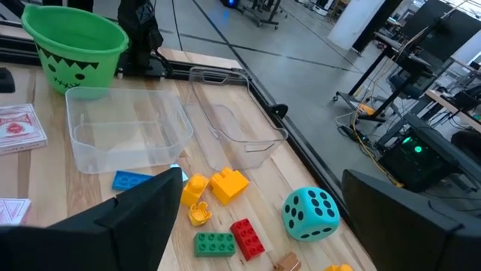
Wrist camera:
(1) Sweeping the blue brick @ 128,179 farther from the cyan die @ 311,218: fingers go on which side of the blue brick @ 128,179, right or left, in the camera view?
Solution: right
(2) A sideways reach starts at the blue brick @ 128,179 and ends at the cyan die @ 311,218. Which image direction is that, left or right?
Solution: right
